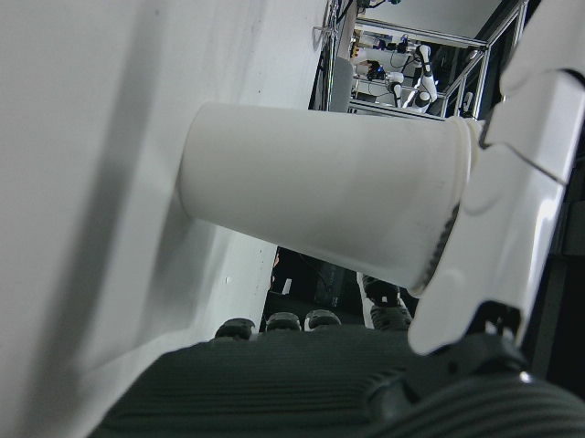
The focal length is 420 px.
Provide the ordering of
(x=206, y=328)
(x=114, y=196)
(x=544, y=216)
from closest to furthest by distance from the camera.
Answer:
1. (x=544, y=216)
2. (x=114, y=196)
3. (x=206, y=328)

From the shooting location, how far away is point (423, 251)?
0.148 metres

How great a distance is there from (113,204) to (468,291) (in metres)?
0.101

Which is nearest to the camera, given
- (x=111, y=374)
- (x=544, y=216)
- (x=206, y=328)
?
(x=544, y=216)

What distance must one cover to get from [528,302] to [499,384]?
0.057 feet

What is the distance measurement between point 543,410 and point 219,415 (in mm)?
52

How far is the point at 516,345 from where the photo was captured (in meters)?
0.072

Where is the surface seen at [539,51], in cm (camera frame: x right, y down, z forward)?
(4.9, -3.4, 8.5)

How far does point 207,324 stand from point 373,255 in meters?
0.159

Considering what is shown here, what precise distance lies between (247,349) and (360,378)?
2.6 centimetres

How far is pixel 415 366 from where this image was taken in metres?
0.081

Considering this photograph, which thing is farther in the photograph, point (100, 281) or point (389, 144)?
point (389, 144)

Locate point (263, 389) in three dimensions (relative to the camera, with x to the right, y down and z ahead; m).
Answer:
(-0.006, 0.032, 0.080)

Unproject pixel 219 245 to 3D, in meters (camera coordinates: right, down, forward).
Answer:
(-0.046, 0.015, 0.265)

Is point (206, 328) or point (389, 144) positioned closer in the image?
point (389, 144)

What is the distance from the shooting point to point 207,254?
0.243 metres

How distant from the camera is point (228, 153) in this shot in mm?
167

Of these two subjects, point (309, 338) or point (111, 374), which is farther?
point (111, 374)

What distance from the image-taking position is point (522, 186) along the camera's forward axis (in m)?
0.078

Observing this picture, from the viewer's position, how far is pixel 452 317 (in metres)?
0.080

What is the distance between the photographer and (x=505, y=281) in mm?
76

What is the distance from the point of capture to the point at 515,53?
3.52 inches

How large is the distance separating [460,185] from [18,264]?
127 mm
